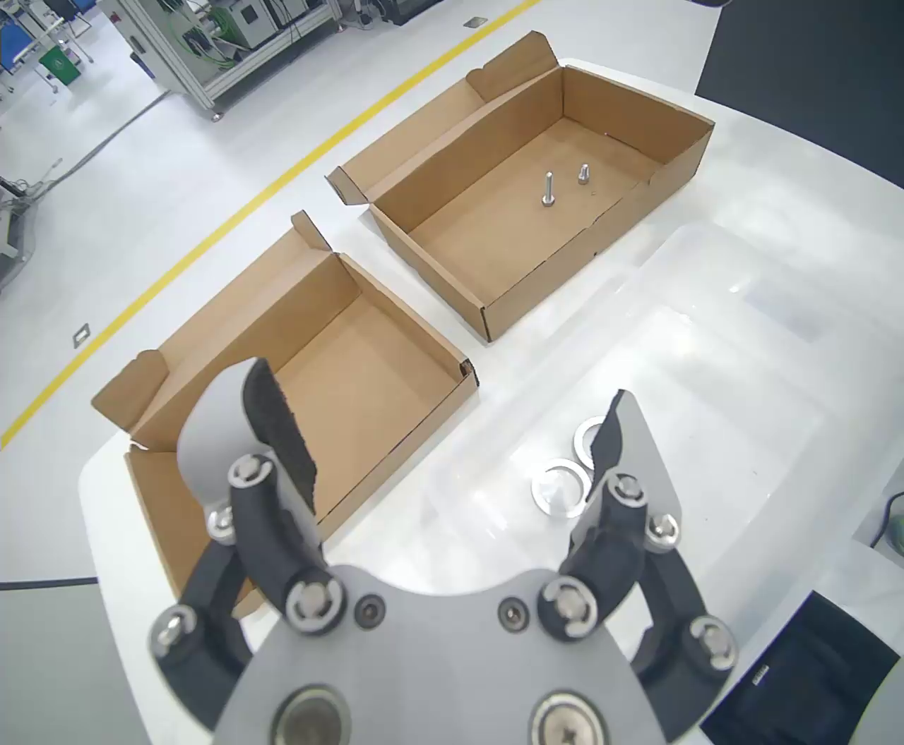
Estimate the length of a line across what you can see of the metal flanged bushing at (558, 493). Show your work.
Physical size ≈ 4.8 cm
Endpoints: (553, 515), (567, 459)
Size in the image = √((567 − 553)² + (515 − 459)²) = 58 px
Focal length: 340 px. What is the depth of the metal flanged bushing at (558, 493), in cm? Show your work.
Distance from the camera = focal length × physical size ÷ size in the image = 340 × 4.8 ÷ 58 = 28.1 cm
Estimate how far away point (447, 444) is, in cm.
33.3
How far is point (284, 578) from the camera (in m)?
0.064
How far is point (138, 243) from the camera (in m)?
1.911
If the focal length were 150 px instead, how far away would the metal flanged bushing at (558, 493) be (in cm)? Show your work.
Distance from the camera = focal length × physical size ÷ size in the image = 150 × 4.8 ÷ 58 = 12.4 cm
